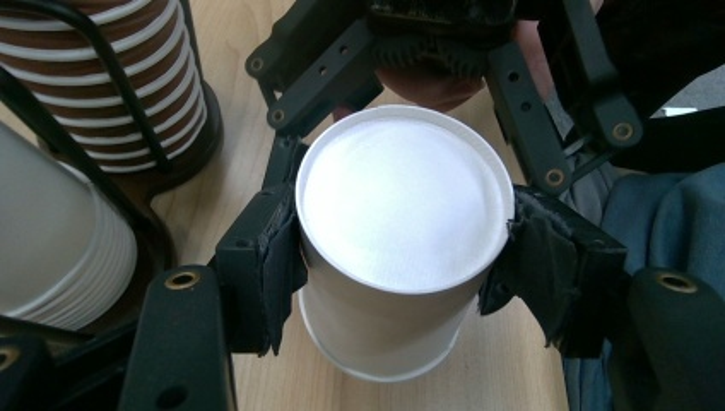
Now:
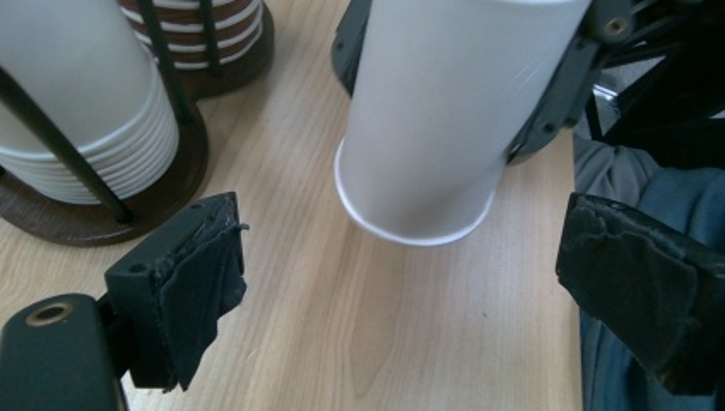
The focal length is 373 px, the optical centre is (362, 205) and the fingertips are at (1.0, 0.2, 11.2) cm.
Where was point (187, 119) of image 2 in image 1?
[143, 223]
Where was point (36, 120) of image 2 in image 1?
out of view
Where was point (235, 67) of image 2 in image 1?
[184, 159]
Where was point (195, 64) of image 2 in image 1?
[142, 165]
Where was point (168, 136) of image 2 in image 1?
[124, 251]
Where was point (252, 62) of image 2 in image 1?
[201, 150]
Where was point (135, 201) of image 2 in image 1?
[96, 325]
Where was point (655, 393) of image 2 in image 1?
out of view
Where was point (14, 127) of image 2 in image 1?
out of view
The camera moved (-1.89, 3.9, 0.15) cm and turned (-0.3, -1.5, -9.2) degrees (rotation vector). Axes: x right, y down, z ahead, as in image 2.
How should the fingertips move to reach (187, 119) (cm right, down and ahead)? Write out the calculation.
Same point in image 1: (143, 223)
Lens distortion: small
Corrected for the turn = (143, 223) rotated by (0.3, 1.5, 9.2) degrees = (156, 187)
Disparity in y = 187 - 119 = 68 px
Pixels from centre = 187 - 205 = -18 px
Depth = (focal length * move down - pixels from centre * move ahead) / disparity = (373 * 3.9 - (-18) * 0.15) / 68 = (1454.7 - (-2.7)) / 68 = 1457.4 / 68 = 21.4 cm
Right of the camera = (x - centre x) * depth / focal length = (187 - 362) * 21.4 / 373 = -10.0 cm
Down from the camera = (y - centre y) * depth / focal length = (119 - 205) * 21.4 / 373 = -4.9 cm
From the fingertips = (right, down, depth) - fingertips = (-10.0, -4.9, 21.4) - (1.0, 0.2, 11.2) = (-11.0, -5.1, 10.2) cm
Between the fingers? no
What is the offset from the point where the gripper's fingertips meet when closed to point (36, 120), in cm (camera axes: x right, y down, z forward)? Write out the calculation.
Same point in image 1: out of view, so can't triangulate
Depth ~ 10.8 cm
Right of the camera ~ -9.6 cm
Down from the camera ~ -2.5 cm
From the fingertips = (right, down, depth) - fingertips = (-9.6, -2.5, 10.8) - (1.0, 0.2, 11.2) = (-10.6, -2.7, -0.4) cm
Between the fingers? no
